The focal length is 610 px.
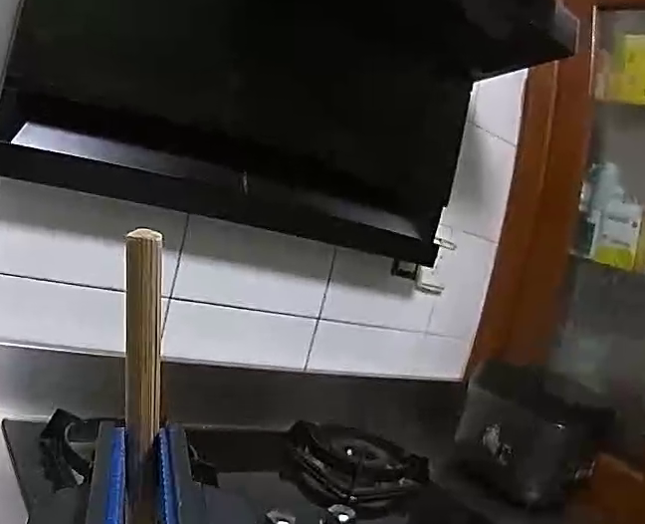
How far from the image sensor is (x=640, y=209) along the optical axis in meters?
1.317

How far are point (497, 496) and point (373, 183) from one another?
0.642m

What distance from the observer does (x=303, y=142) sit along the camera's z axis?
1045mm

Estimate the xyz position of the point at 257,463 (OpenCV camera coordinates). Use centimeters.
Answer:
(-10.0, 33.9, 99.7)

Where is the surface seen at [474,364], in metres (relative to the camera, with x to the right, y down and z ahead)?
(0.402, 0.253, 1.548)

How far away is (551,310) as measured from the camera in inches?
57.22

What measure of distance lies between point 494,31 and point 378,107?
0.867 ft

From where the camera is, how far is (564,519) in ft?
3.628

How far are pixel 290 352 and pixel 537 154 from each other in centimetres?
81.0

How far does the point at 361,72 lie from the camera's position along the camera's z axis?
108.4 cm

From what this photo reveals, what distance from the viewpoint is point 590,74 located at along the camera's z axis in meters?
1.401

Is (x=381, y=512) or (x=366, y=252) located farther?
(x=366, y=252)

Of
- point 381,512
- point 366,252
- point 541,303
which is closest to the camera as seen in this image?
point 381,512

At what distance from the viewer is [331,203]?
3.735 feet

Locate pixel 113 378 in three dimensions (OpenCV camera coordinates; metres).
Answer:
(-0.346, 0.197, 0.978)

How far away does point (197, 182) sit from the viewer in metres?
0.969

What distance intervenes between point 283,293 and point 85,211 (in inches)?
16.45

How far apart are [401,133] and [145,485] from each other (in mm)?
1111

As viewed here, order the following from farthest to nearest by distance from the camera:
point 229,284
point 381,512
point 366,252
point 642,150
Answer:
1. point 642,150
2. point 366,252
3. point 229,284
4. point 381,512

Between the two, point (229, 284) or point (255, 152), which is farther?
point (229, 284)

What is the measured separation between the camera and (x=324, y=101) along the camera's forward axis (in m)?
1.054

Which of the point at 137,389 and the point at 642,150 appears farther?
the point at 642,150

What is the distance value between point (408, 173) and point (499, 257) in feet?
1.539
